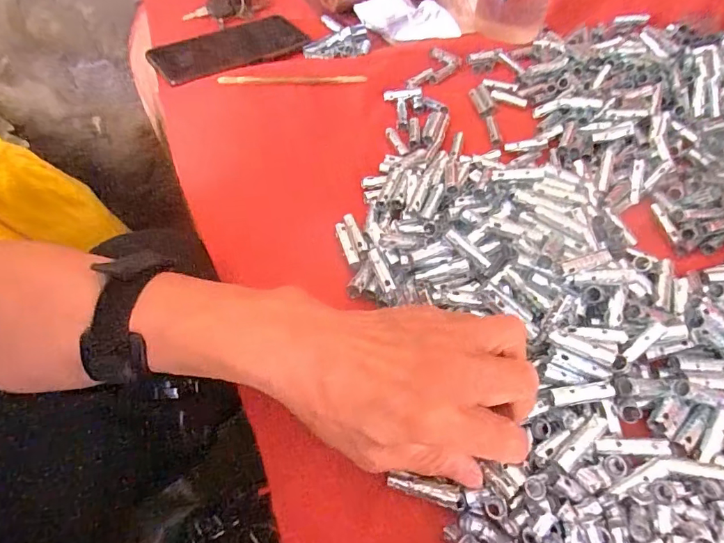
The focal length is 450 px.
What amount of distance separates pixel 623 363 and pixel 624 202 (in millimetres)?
180

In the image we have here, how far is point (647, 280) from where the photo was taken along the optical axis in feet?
1.016

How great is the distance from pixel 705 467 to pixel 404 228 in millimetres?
242

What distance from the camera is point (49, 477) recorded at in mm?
406

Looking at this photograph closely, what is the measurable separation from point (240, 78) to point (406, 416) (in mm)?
384

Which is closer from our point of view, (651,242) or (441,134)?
(651,242)

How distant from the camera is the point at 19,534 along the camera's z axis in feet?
1.264

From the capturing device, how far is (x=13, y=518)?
38.7 centimetres

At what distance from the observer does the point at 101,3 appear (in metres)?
0.623

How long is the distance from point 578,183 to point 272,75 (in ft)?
1.021

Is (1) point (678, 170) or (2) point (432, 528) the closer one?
(2) point (432, 528)

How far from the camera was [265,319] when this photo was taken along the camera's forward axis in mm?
230

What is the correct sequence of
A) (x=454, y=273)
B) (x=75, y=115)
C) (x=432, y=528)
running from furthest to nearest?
(x=75, y=115) → (x=454, y=273) → (x=432, y=528)

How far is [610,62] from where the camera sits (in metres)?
0.487

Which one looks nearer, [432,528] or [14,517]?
[432,528]

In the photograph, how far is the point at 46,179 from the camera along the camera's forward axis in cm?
44.6

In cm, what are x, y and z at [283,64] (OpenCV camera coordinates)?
(-8.0, -21.6, 47.3)

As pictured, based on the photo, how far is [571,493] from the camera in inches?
9.34

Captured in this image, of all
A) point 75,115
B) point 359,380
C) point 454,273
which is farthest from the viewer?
point 75,115

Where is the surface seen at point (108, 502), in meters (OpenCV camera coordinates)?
(-0.228, 0.210, 0.419)

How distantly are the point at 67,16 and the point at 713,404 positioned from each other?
82.0 cm

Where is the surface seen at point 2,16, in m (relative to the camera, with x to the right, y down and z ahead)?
(-0.462, -0.329, 0.602)

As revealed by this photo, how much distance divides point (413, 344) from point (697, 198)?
317 millimetres
